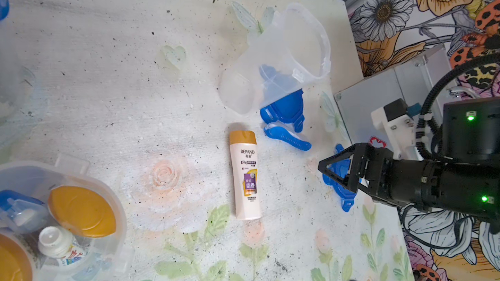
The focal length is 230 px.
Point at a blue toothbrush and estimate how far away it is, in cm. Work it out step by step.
Pixel: (17, 210)
Edge pixels: (17, 232), (29, 197)
Span in pixels = sqrt((29 - 17)^2 + (232 - 197)^2) = 37 px
Real span: about 2.1 cm
Depth = focal length * real span / span in pixels = 230 * 2.1 / 37 = 13.1 cm
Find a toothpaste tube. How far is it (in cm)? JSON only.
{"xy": [60, 246], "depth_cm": 14.8}
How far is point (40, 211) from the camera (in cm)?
14.2
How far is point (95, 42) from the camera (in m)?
0.271
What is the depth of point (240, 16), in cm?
40.3
